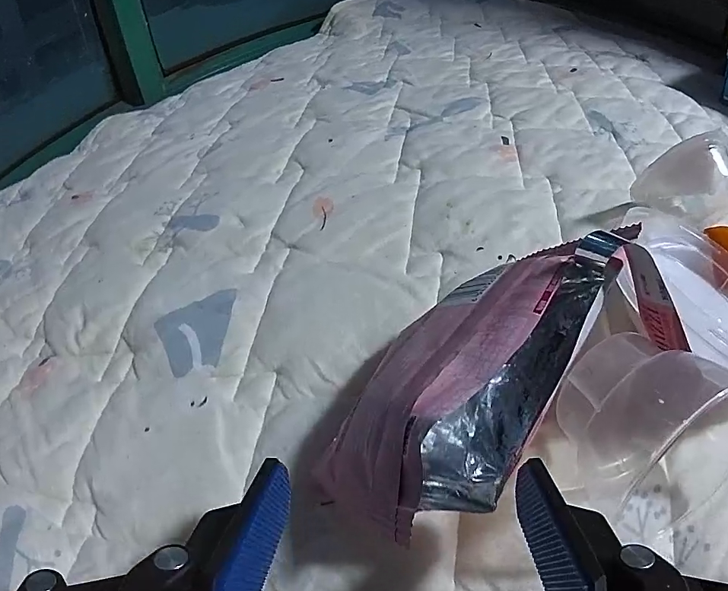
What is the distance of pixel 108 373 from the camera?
0.198m

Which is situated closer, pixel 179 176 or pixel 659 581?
pixel 659 581

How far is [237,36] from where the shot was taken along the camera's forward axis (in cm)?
52.8

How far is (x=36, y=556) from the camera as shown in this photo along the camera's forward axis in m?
0.127

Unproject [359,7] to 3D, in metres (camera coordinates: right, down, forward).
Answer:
(-0.013, -0.387, 0.543)

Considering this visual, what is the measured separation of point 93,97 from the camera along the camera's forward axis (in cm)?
44.3

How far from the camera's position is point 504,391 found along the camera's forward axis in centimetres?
11.5

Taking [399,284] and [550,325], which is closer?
[550,325]

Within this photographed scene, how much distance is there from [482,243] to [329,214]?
3.35 inches

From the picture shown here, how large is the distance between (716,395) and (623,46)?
1.774ft

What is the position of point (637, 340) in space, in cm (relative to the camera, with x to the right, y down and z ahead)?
(8.2, 1.2, 12.4)

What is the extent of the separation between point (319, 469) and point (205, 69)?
510 millimetres

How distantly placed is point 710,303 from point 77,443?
0.288 m

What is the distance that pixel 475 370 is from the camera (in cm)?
12.0

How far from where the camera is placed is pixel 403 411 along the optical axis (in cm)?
11.7

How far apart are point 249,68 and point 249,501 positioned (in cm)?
49.8

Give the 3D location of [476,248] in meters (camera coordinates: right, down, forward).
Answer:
(0.055, -0.024, 0.225)

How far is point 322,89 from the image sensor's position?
393 millimetres

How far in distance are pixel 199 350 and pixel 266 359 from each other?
3.4 cm

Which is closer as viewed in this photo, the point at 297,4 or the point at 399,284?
the point at 399,284

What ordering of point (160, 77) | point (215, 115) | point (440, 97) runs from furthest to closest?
point (160, 77) > point (215, 115) > point (440, 97)

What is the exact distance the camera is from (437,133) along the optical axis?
312 millimetres

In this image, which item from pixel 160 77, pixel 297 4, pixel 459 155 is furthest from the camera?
pixel 297 4
